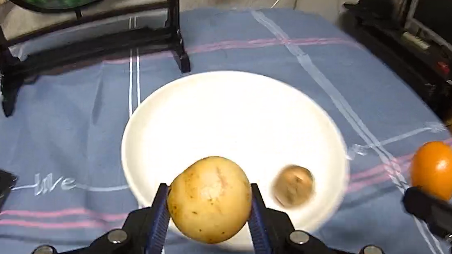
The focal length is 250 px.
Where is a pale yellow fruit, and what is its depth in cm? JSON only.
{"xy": [210, 198], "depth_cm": 9.4}
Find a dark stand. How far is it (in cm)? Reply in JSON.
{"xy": [17, 71], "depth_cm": 37.2}
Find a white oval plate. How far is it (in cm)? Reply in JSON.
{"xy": [251, 119], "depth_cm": 33.2}
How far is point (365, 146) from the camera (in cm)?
29.7
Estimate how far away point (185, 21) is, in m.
0.563
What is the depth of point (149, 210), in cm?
9.5
